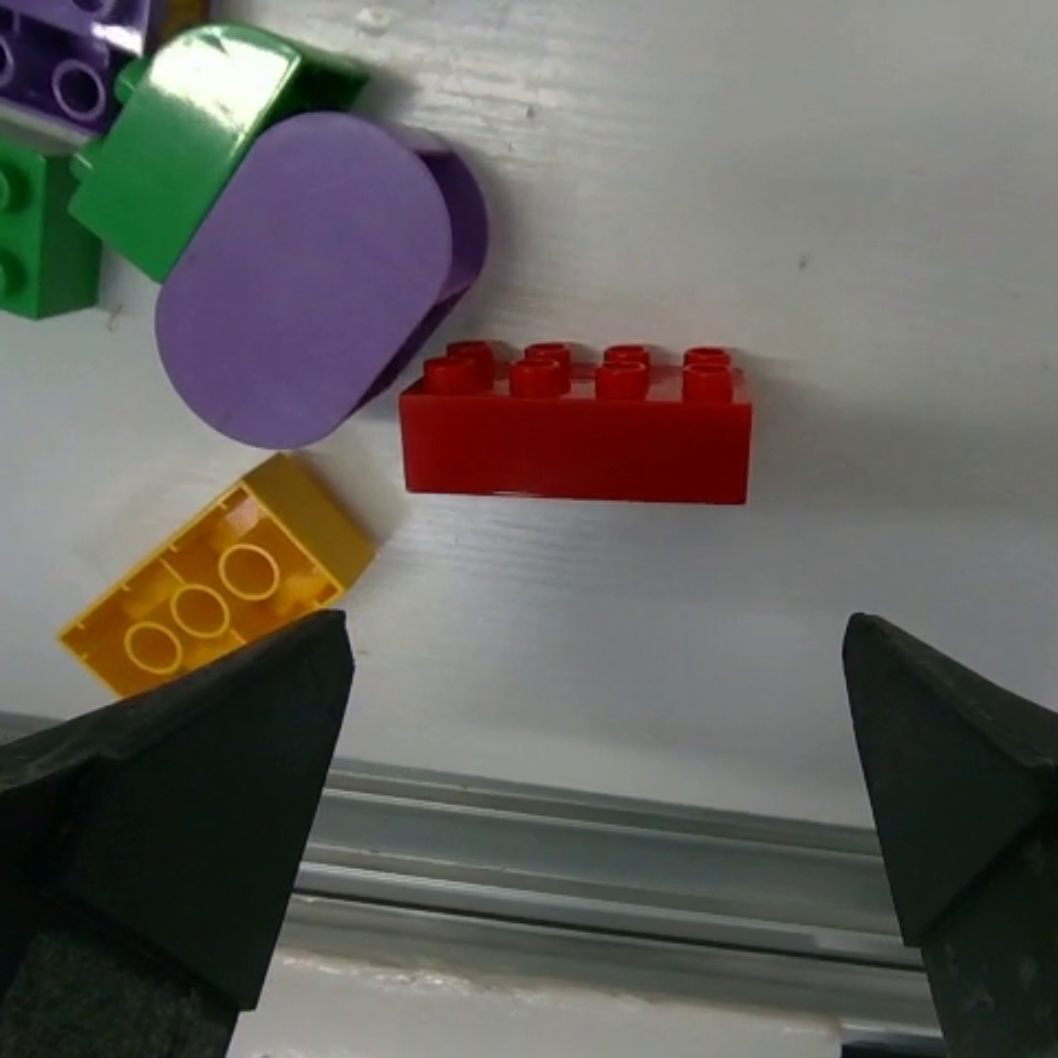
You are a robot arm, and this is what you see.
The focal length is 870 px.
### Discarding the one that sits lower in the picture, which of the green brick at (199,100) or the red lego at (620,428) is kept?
the green brick

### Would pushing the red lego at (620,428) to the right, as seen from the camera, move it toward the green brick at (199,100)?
no

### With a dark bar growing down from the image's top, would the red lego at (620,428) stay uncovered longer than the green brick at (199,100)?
yes

